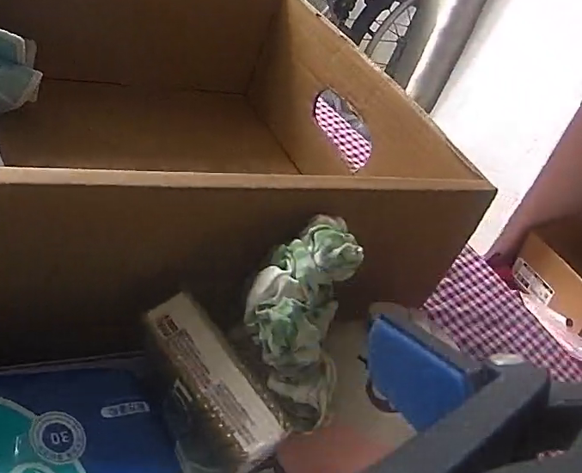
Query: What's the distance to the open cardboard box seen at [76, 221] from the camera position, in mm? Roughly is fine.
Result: 229 mm
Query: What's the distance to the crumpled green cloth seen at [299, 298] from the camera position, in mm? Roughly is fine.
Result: 247 mm
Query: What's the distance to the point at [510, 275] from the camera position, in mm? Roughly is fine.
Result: 1250 mm
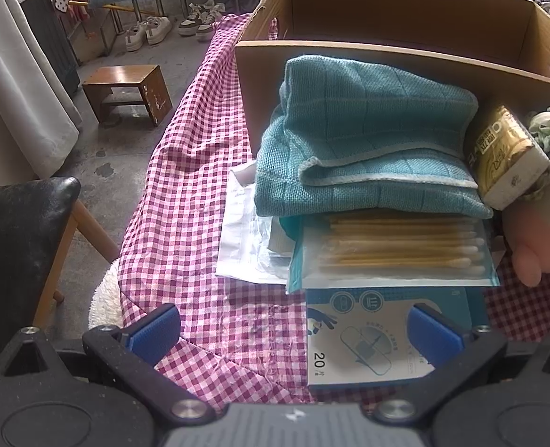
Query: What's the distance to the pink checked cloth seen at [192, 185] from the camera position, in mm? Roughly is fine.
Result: 315 mm
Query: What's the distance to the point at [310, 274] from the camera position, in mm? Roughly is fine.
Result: 172 mm
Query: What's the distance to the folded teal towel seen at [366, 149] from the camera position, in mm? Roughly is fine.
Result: 199 mm
